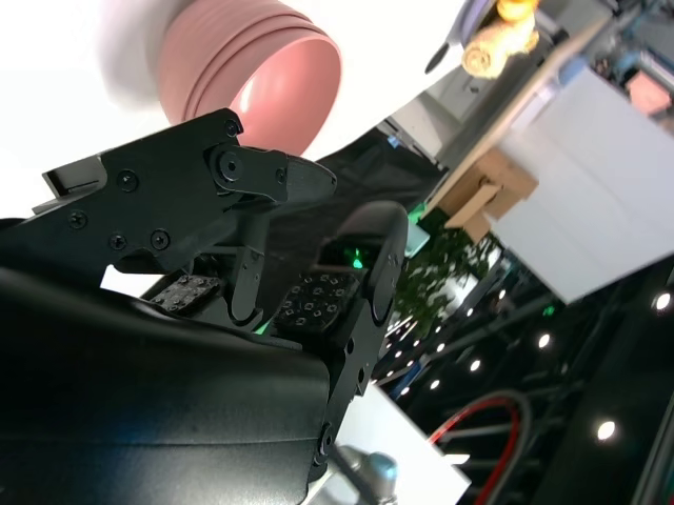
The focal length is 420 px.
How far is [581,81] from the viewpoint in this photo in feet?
5.869

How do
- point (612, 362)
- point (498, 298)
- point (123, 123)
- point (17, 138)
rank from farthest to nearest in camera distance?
1. point (498, 298)
2. point (612, 362)
3. point (123, 123)
4. point (17, 138)

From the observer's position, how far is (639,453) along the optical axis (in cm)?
291.5

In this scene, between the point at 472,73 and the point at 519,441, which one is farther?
the point at 519,441

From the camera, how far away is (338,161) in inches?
42.18

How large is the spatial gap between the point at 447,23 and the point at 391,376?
5238 millimetres

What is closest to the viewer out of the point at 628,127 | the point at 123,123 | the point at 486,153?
the point at 123,123

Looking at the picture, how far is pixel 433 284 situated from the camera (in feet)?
13.785

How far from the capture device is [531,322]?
17.753 feet

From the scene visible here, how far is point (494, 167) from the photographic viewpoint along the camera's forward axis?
206.0 cm

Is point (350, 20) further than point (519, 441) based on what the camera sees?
No

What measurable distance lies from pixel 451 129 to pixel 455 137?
0.133 feet

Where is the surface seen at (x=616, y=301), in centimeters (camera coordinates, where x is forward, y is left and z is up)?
(440.2, -296.0, -50.0)

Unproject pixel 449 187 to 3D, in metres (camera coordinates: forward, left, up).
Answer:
(2.140, -0.561, 0.345)

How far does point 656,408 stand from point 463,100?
284.8 centimetres

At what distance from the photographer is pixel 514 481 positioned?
12.256 feet

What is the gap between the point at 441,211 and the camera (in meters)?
2.310

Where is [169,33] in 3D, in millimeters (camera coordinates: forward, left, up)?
(264, 110, 143)

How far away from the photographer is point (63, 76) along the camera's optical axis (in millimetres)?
231

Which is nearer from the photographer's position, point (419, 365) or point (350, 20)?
point (350, 20)

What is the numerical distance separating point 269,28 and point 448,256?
13.310 feet

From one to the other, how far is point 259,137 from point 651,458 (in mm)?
3615

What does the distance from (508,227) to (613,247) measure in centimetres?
53.7
